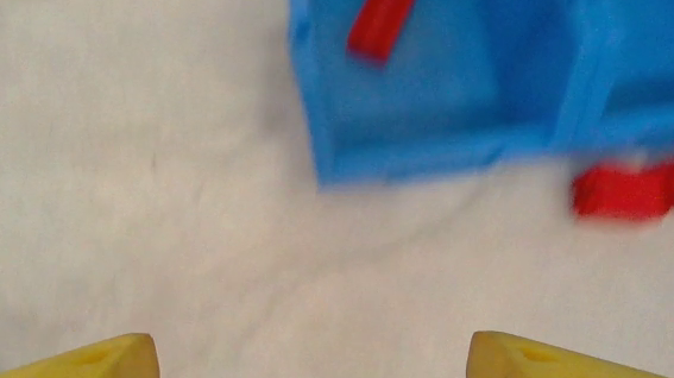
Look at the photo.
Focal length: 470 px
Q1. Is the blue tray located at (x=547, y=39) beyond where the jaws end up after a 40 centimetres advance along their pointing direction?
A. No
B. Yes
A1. A

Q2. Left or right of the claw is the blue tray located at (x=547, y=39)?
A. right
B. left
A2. A

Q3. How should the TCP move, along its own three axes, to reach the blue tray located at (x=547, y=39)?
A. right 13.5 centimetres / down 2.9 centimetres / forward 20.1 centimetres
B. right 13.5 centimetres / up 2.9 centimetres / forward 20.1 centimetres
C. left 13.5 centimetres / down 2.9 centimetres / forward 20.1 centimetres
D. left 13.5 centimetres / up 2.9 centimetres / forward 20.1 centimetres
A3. B

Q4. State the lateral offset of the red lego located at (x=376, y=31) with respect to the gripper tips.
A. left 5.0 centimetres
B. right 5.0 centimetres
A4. B

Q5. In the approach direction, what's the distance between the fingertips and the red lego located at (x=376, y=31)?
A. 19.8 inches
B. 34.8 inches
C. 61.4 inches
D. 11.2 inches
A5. D

